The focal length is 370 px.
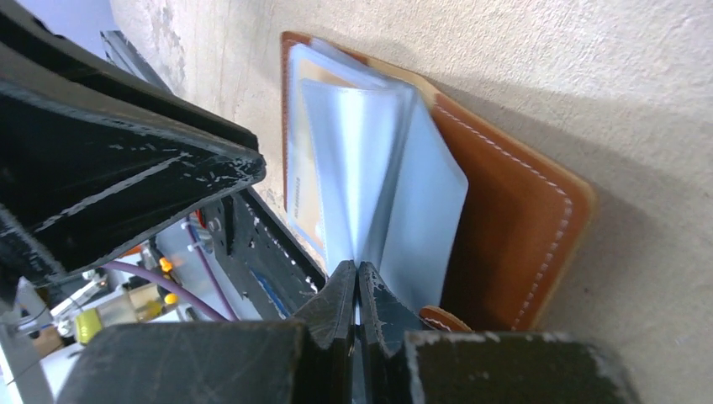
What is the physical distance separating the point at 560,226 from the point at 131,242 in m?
0.144

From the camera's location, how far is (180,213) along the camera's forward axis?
0.142 meters

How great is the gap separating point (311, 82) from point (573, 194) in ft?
0.306

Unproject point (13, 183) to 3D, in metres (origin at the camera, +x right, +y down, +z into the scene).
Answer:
(-0.103, -0.007, 0.106)

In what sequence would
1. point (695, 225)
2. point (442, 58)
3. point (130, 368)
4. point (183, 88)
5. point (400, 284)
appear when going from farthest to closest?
1. point (183, 88)
2. point (400, 284)
3. point (442, 58)
4. point (695, 225)
5. point (130, 368)

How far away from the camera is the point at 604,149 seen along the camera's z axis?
0.089 meters

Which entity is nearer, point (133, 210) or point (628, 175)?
point (628, 175)

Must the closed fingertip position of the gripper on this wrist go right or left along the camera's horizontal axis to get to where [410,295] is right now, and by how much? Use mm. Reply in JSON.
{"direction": "right", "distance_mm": 21}

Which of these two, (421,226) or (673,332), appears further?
(421,226)

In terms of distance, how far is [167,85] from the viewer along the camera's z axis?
365 mm

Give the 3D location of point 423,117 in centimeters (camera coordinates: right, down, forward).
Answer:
(2.0, -3.0, 12.2)

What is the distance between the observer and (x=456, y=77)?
0.114 m

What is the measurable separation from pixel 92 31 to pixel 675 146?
0.644 m

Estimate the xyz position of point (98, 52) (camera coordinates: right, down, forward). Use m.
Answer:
(-0.376, -0.219, 0.512)

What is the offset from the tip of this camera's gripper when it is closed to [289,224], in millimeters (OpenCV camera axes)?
(-48, -15, 99)

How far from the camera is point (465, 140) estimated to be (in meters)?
0.116

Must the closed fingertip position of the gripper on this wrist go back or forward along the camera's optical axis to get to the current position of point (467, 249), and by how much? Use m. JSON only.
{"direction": "back", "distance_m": 0.020}

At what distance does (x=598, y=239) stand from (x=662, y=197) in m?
0.019

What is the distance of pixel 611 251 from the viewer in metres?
0.095

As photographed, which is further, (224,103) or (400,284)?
(224,103)

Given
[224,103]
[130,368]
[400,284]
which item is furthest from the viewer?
[224,103]

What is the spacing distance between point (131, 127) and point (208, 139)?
0.083 ft

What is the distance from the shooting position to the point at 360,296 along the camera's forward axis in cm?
10.9

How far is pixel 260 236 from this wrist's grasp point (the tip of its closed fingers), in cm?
16.0

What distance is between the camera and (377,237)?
142 millimetres

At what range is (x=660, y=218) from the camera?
0.084m

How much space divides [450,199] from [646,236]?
53 mm
